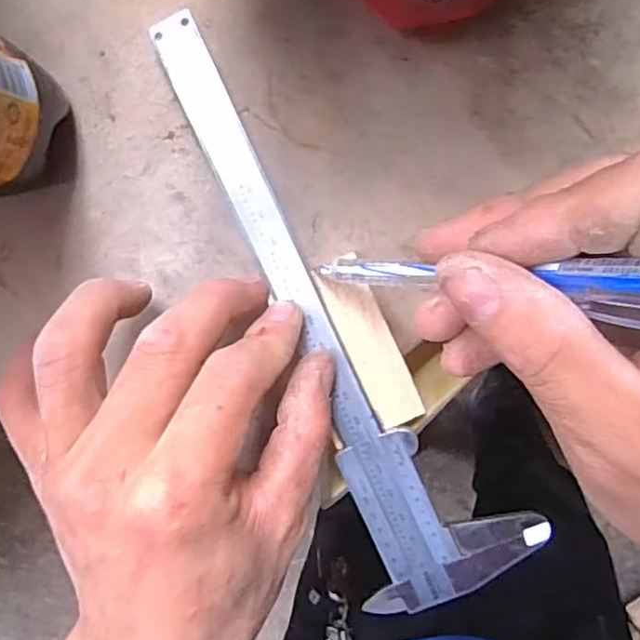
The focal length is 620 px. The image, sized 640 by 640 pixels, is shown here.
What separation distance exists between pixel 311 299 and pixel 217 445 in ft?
0.224

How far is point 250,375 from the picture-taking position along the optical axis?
182 millimetres

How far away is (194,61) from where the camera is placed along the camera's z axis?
0.686ft

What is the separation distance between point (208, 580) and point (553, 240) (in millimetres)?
127

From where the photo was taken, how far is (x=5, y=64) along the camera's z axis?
7.24 inches

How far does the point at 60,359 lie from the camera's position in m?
0.177

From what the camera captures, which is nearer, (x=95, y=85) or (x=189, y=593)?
(x=189, y=593)

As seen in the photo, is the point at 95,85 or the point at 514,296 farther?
the point at 95,85

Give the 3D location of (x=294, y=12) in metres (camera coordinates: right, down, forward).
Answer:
(-0.009, -0.106, 0.213)

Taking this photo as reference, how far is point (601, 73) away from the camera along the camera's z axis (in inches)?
8.20

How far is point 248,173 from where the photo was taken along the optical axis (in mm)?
214

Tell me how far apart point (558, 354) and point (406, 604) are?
14.3 centimetres

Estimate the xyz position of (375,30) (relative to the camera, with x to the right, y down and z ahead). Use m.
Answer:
(0.019, -0.099, 0.211)

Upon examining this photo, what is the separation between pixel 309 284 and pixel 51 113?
104 mm

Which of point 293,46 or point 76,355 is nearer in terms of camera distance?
point 76,355

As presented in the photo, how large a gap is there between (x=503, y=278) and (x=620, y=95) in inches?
4.73

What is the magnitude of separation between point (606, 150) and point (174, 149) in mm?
151

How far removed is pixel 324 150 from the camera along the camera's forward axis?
220 mm

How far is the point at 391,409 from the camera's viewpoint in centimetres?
22.4

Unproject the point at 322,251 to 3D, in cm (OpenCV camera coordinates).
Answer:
(0.1, -2.5, 22.5)

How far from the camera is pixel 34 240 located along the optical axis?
233 millimetres

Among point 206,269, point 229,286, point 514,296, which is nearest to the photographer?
point 514,296

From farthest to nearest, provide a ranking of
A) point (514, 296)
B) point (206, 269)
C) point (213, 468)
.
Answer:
point (206, 269) > point (213, 468) > point (514, 296)
